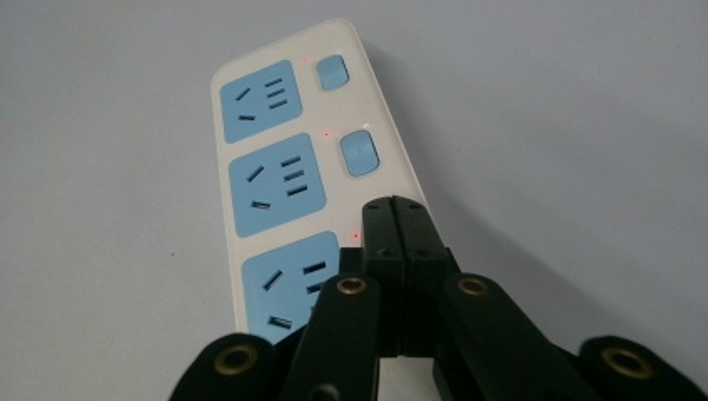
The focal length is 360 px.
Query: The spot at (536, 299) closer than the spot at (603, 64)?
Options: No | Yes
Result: Yes
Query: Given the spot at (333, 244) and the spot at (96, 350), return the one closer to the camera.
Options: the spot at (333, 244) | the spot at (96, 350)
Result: the spot at (333, 244)
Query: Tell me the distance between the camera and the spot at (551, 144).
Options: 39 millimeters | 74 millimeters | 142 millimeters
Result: 142 millimeters
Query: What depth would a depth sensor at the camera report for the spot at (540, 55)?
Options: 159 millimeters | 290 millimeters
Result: 159 millimeters
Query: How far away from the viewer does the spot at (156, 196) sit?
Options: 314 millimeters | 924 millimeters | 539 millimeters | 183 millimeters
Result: 183 millimeters
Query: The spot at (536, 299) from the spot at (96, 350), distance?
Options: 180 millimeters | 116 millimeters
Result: 180 millimeters
